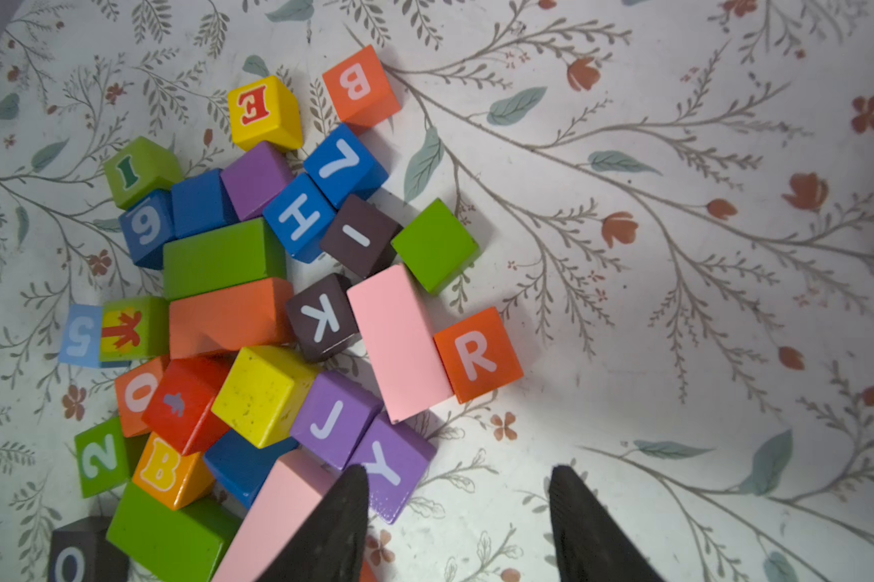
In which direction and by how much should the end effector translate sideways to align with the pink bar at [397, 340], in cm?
About 2.8cm to the left.
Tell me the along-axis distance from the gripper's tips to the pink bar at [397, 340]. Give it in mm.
62mm more.
